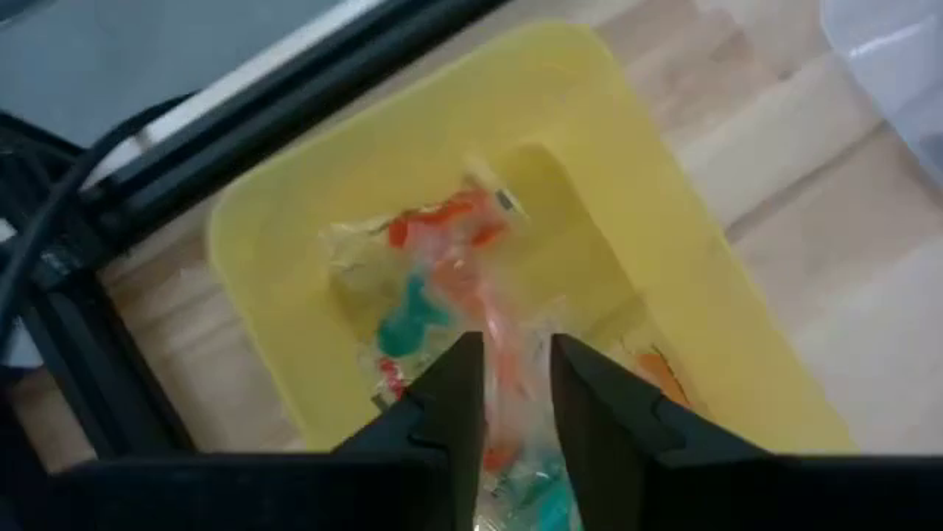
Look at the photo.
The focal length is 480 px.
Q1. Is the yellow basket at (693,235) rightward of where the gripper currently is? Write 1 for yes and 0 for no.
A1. 1

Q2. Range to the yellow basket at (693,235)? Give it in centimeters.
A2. 14.7 centimeters.

